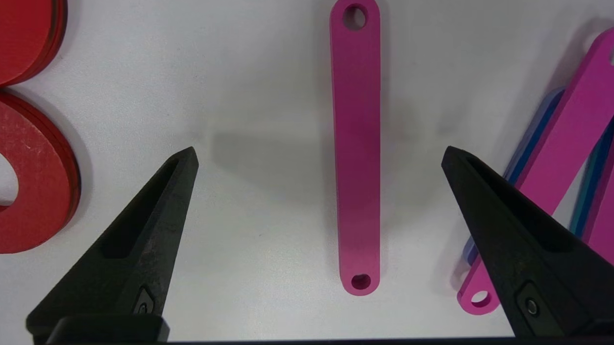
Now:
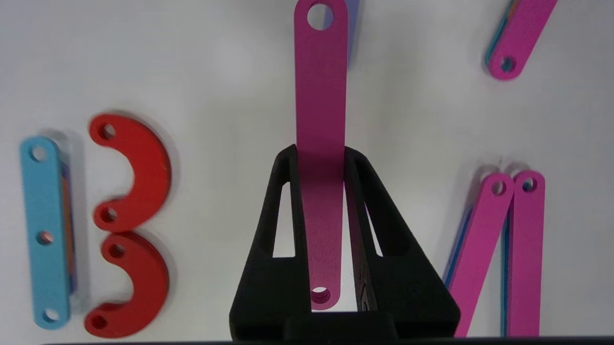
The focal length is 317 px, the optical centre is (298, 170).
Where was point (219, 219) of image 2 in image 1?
[153, 83]
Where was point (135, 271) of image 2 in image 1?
[18, 155]
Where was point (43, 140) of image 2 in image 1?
out of view
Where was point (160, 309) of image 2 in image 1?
[66, 216]
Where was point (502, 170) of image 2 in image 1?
out of view
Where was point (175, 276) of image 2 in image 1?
[88, 170]
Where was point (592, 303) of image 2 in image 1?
out of view
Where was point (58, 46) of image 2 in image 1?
out of view
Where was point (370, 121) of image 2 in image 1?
out of view
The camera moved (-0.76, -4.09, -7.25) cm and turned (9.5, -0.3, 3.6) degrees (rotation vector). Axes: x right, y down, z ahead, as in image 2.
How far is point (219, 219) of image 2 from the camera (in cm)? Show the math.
Match in image 1: (153, 83)
Lens distortion: small
With the camera's turn undone = (153, 83) rotated by (-9.5, 0.3, -3.6) degrees = (156, 146)
Shift in y = 146 - 219 = -73 px
Pixels from centre = 146 - 170 = -24 px
Depth = (focal length * move down - pixels from centre * move ahead) / shift = (317 * (-4.09) - (-24) * (-7.25)) / (-73) = (-1296.53 - 174) / (-73) = -1470.53 / (-73) = 20.1 cm
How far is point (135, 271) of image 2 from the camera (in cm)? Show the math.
Match in image 1: (18, 155)
Lens distortion: small
With the camera's turn undone = (18, 155) rotated by (-9.5, 0.3, -3.6) degrees = (19, 225)
Shift in x = 19 - 135 = -116 px
Pixels from centre = 19 - 298 = -279 px
Depth = (focal length * move right - pixels from centre * move ahead) / shift = (317 * (-0.76) - (-279) * (-7.25)) / (-116) = (-240.92 - 2022.75) / (-116) = -2263.67 / (-116) = 19.5 cm
